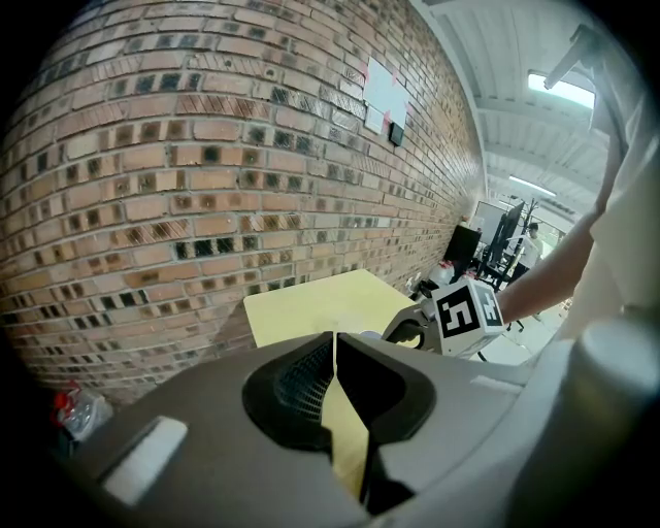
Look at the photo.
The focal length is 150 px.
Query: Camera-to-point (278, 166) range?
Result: 15.1 in.
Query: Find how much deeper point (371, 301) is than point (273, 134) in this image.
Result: 10.3 in.
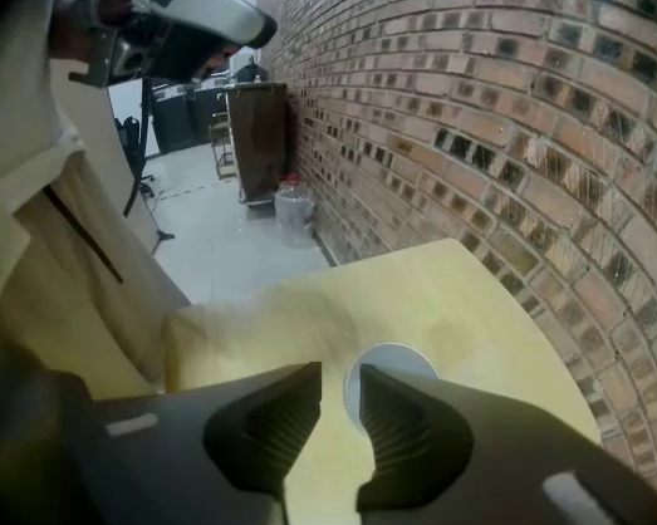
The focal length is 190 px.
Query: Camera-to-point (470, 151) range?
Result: 12.5 in.
